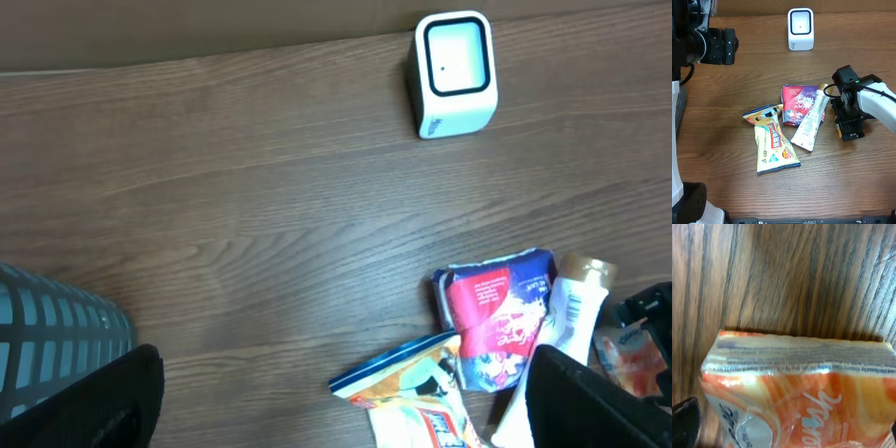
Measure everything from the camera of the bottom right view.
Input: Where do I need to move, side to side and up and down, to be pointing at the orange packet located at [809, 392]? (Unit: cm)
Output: right 0.5 cm, then up 2.7 cm
